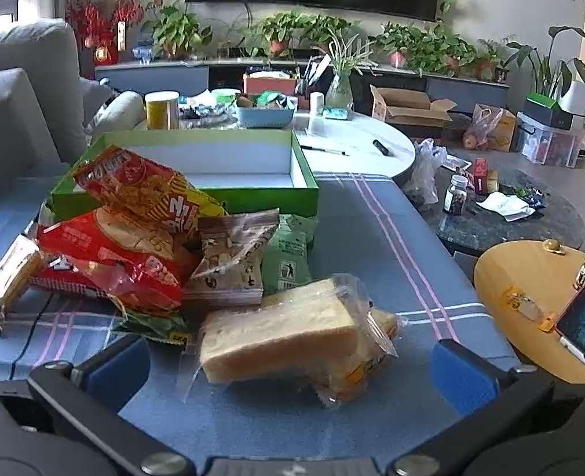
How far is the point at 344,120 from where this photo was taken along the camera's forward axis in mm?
1135

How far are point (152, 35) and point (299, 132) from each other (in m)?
1.42

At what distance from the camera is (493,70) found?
2262 mm

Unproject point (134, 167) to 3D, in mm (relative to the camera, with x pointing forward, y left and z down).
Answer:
(273, 106, -47)

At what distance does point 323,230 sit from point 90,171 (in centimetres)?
23.0

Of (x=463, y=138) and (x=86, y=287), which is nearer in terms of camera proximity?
(x=86, y=287)

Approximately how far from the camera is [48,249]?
25.7cm

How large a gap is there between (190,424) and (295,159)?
13.61 inches

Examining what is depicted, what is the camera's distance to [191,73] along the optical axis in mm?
2021

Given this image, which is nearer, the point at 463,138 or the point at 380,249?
the point at 380,249

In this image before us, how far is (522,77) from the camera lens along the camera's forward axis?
235.3 centimetres

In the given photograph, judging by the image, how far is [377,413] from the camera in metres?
0.24

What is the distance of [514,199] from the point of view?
885 millimetres

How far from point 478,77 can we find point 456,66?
0.633ft

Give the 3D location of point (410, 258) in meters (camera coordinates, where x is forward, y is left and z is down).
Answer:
(0.392, -0.110, 0.019)

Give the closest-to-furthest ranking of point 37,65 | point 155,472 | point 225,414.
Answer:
point 155,472 → point 225,414 → point 37,65

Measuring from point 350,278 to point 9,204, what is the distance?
42.0 cm

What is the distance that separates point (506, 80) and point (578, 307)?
241.4cm

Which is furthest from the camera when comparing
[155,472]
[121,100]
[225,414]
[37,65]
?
[121,100]

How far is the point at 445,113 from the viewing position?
2.07 meters

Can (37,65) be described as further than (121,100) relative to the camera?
No

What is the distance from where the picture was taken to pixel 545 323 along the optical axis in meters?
0.45

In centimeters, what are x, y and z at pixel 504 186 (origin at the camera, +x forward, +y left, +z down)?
(94.4, -50.9, -12.2)
